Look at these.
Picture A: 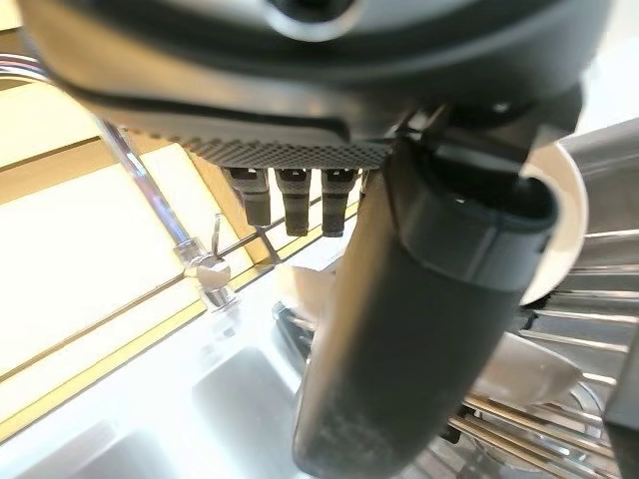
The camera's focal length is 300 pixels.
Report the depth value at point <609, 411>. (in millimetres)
106 mm
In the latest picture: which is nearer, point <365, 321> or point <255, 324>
point <365, 321>
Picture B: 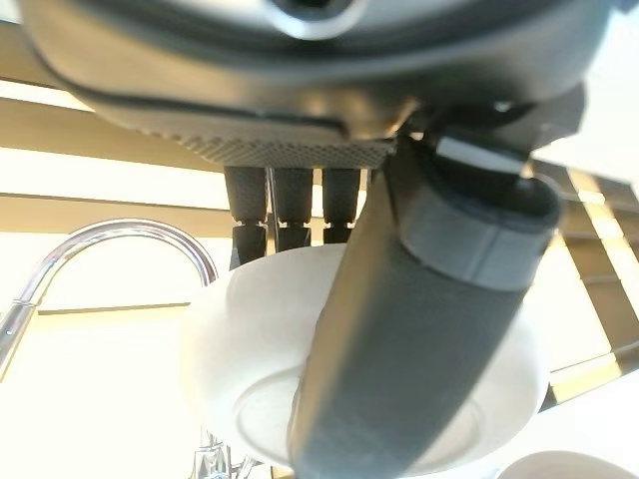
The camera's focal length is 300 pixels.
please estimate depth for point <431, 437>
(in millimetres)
70 mm
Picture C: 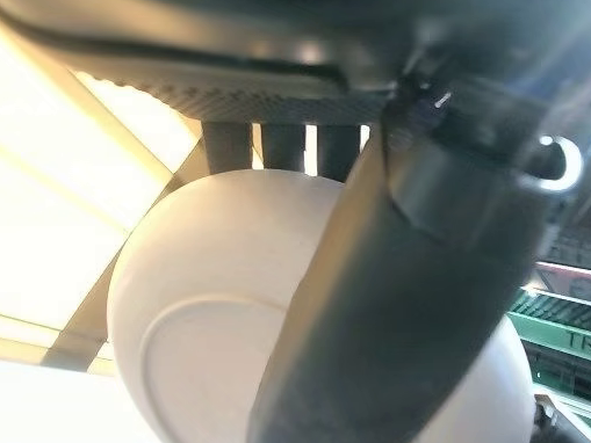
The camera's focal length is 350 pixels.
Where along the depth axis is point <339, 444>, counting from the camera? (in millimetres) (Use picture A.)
80 mm
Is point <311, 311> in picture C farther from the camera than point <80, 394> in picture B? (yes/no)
no
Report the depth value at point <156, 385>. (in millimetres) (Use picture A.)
347 mm
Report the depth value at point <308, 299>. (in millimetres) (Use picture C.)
75 mm
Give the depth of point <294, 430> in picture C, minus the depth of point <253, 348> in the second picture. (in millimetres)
-26 mm
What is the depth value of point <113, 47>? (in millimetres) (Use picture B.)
45 mm
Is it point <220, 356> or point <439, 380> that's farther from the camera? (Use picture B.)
point <220, 356>
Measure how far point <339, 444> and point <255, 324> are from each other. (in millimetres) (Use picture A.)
335 mm
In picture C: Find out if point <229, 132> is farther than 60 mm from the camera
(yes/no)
yes
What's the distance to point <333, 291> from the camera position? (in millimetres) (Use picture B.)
75 mm
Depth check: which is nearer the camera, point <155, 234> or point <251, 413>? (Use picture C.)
point <251, 413>
